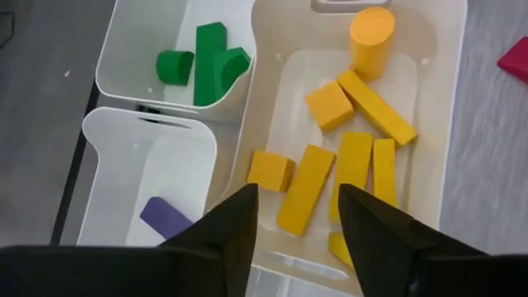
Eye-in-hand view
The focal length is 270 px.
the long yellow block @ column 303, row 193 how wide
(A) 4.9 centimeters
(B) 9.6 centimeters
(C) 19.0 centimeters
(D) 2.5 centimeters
D

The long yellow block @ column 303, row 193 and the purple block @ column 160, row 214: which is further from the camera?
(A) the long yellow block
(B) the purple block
B

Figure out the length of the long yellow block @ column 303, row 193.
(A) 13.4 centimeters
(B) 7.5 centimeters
B

